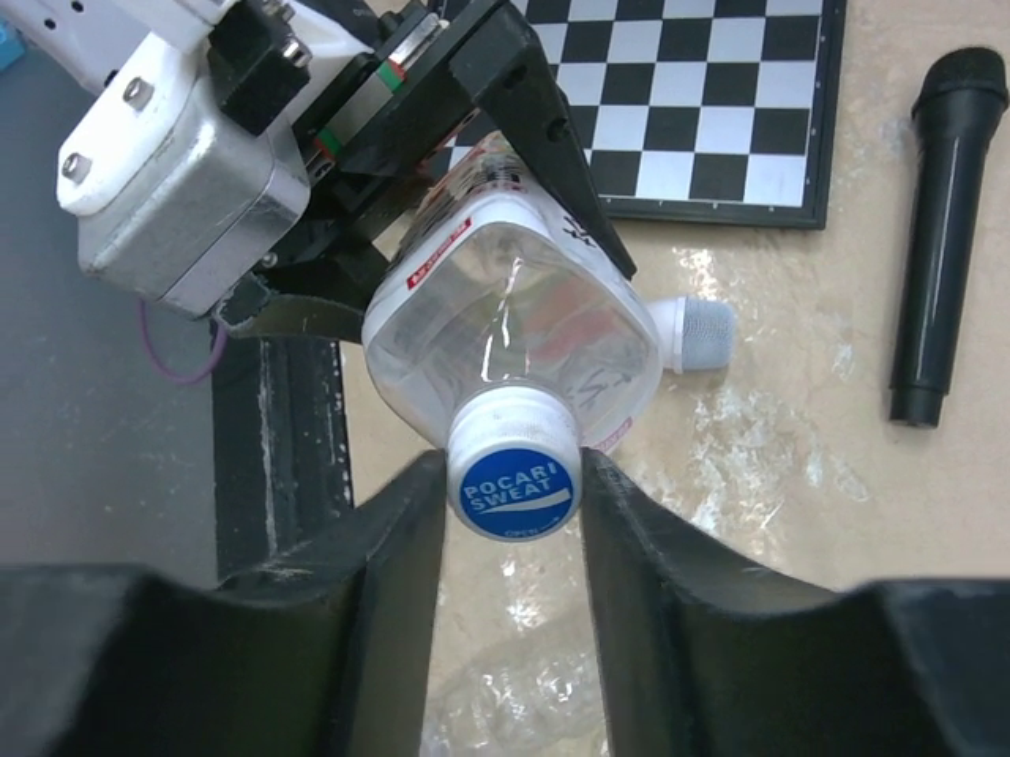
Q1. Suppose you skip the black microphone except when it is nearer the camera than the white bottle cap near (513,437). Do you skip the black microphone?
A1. yes

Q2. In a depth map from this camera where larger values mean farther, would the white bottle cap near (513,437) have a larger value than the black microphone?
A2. no

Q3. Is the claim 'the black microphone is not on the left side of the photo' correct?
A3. yes

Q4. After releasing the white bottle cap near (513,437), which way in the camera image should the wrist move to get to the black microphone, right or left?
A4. right

